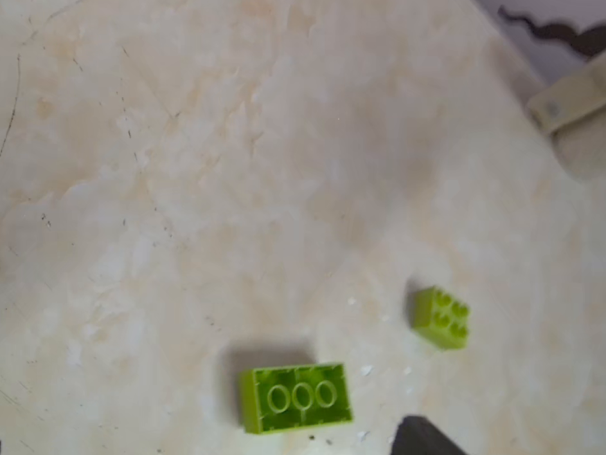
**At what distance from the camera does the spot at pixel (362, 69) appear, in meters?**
0.445

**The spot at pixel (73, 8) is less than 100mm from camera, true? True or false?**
False.

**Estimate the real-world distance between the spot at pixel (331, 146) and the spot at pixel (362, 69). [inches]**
4.2

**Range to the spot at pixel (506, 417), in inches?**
15.1

